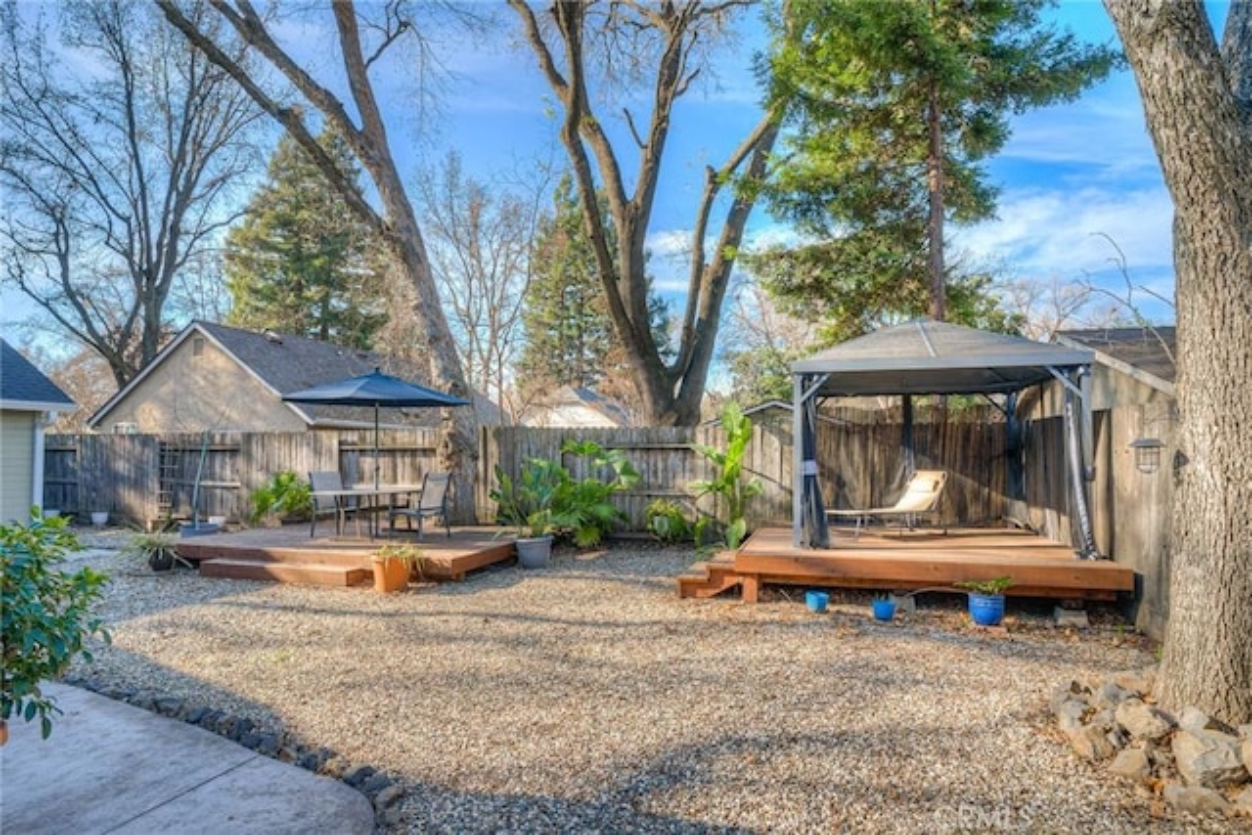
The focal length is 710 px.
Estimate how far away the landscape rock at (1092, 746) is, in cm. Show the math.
Edges: (1080, 725), (1099, 763)
True size ≈ 19.0 cm
Size in pixels = √((1099 - 1080)² + (763 - 725)²) = 42 px
Depth = focal length · true size / size in pixels = 710 · 19.0 / 42 = 321.2 cm
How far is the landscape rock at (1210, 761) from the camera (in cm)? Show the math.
Edges: (1174, 757), (1240, 757)
True size ≈ 27.2 cm
Size in pixels = 1240 - 1174 = 66 px
Depth = focal length · true size / size in pixels = 710 · 27.2 / 66 = 292.6 cm
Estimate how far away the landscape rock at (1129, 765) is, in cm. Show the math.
Edges: (1107, 768), (1151, 768)
True size ≈ 18.3 cm
Size in pixels = 1151 - 1107 = 44 px
Depth = focal length · true size / size in pixels = 710 · 18.3 / 44 = 295.3 cm
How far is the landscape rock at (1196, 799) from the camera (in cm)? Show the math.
Edges: (1162, 794), (1231, 806)
True size ≈ 27.0 cm
Size in pixels = √((1231 - 1162)² + (806 - 794)²) = 70 px
Depth = focal length · true size / size in pixels = 710 · 27.0 / 70 = 273.9 cm
